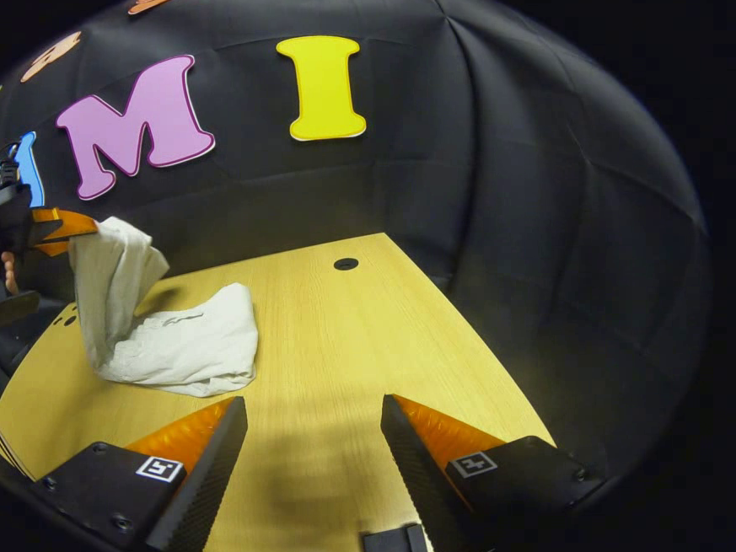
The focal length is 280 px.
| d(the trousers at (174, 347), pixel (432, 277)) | 0.687 meters |
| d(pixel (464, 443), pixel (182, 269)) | 0.734 meters |
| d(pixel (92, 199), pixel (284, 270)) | 0.533 meters |
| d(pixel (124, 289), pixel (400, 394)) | 0.482 meters |
